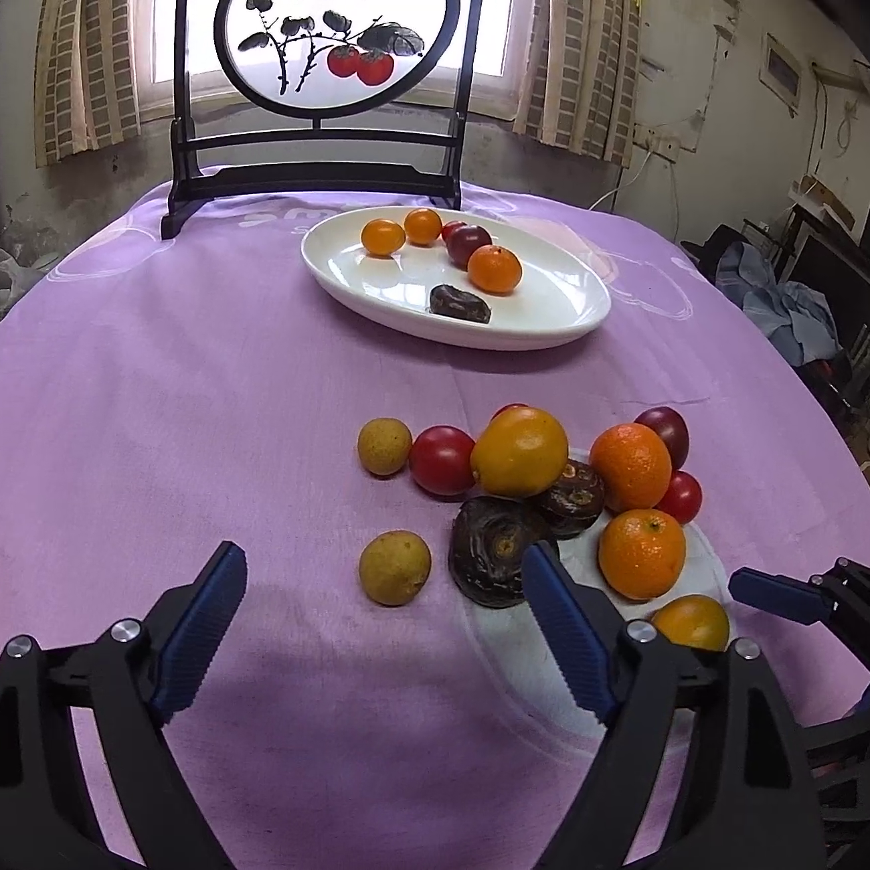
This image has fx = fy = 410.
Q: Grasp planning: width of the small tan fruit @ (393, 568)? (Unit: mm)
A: The real-world width of the small tan fruit @ (393, 568) is close to 26 millimetres.
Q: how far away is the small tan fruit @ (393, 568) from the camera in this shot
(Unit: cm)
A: The depth of the small tan fruit @ (393, 568) is 14.0 centimetres.
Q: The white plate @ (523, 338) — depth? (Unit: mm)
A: The distance between the lens and the white plate @ (523, 338) is 227 millimetres.
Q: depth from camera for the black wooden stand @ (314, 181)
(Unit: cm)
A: Relative to the camera, the black wooden stand @ (314, 181) sits at a depth of 43.5 centimetres.
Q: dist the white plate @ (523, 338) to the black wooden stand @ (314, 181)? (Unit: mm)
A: The direct distance between the white plate @ (523, 338) and the black wooden stand @ (314, 181) works out to 375 millimetres.
